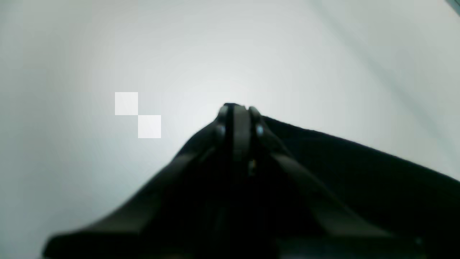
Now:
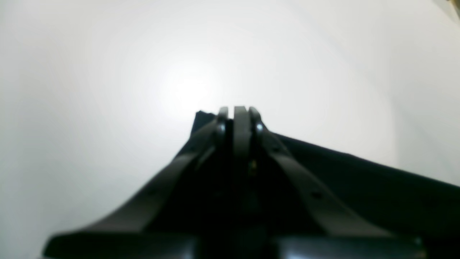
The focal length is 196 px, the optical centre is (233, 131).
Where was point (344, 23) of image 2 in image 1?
out of view
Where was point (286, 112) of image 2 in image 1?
out of view
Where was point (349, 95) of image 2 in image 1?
out of view
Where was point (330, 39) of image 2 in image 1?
out of view
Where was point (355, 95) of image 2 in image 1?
out of view
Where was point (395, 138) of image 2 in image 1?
out of view
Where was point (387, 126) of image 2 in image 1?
out of view
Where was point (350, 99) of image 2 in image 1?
out of view
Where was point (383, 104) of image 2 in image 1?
out of view
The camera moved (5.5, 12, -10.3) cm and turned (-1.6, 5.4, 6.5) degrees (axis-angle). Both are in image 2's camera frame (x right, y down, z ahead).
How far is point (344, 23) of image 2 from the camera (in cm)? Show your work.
Same point in image 1: out of view, so can't triangulate
Depth ≈ 29.5 cm
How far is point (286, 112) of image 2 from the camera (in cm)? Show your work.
Same point in image 1: out of view, so can't triangulate
Depth ≈ 23.2 cm
